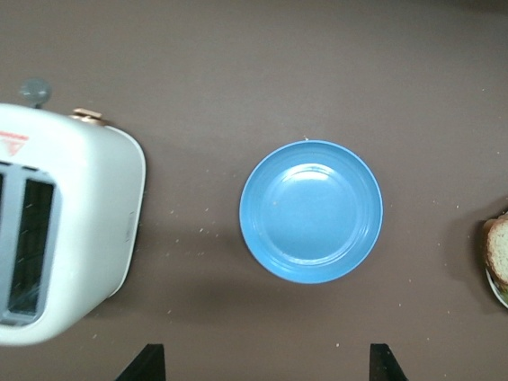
Q: Tell me how far the end effector's fingertips are from the toaster at (73, 171). Tell me briefly.
A: Distance is 25.7 cm.
Q: The blue plate at (312, 206) is the target. How far do I shift sideways and vertically to align? Reply in plain English.
A: 4.0 cm to the right and 5.2 cm up to line up with the blue plate at (312, 206).
Q: Along the approach axis only, how far from the fingertips to the blue plate at (312, 206)? Tell me briefly.
A: It's 33.6 cm.
